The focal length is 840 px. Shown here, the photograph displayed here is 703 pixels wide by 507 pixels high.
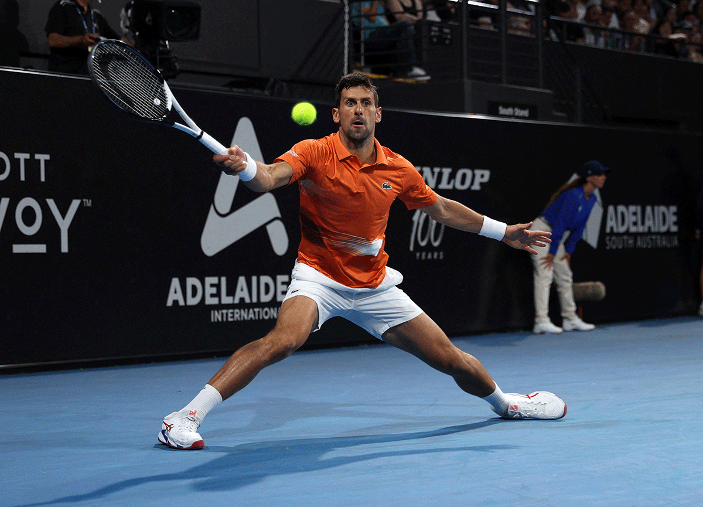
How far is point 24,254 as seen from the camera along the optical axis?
21.3 feet

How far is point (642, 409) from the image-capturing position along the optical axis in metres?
5.02

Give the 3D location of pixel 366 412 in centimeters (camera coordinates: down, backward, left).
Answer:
(96, -508, -9)

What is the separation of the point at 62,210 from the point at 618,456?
4.71 m

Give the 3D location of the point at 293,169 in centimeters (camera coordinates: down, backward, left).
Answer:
(-41, -405, 28)

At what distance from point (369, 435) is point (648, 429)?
1470 mm

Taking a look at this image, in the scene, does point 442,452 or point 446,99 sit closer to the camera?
point 442,452

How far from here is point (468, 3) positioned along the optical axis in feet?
35.1

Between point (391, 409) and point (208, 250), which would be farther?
point (208, 250)

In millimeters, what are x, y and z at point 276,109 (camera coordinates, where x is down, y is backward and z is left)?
(-1349, -7855, 705)

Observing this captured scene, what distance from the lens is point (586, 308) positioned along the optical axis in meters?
10.1

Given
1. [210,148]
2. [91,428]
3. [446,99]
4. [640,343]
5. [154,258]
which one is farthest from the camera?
[446,99]

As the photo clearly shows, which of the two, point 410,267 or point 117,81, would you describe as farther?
point 410,267

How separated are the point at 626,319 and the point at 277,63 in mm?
5429

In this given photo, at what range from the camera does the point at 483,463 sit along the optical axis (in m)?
3.73

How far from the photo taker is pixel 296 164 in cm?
409

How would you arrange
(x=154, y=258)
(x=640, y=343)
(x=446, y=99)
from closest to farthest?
(x=154, y=258)
(x=640, y=343)
(x=446, y=99)

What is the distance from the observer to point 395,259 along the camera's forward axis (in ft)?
27.9

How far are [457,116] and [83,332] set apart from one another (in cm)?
446

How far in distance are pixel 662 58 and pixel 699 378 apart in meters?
9.34

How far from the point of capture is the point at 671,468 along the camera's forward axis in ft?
11.8

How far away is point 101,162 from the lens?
22.6ft

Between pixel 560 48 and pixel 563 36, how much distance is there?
0.18m
